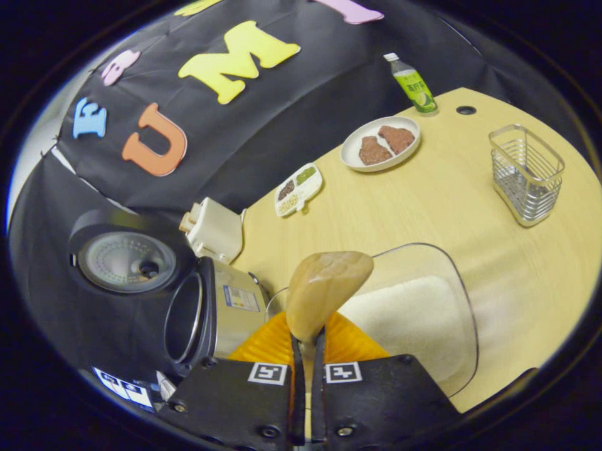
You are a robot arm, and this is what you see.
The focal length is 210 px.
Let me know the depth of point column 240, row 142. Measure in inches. It's roughly 25.7 inches from the lens.
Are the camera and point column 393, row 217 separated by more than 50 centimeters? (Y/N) N
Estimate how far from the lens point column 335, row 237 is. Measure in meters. The camera is 0.379 meters from point column 335, row 237.
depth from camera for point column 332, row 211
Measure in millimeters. Around 426 millimeters.
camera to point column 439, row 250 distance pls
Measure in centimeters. Close to 22.8 centimeters.
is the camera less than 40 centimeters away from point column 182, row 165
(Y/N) N
